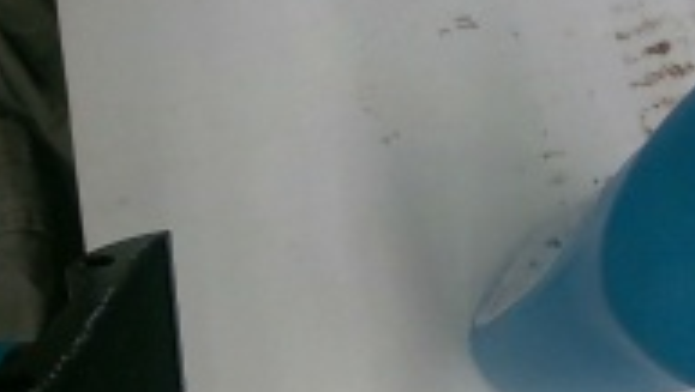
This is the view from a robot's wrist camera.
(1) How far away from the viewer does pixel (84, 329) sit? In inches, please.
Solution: 3 in.
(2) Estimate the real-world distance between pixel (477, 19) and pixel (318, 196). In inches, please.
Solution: 4 in.
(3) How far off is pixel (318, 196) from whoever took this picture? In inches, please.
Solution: 12 in.
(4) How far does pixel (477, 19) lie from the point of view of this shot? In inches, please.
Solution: 13 in.
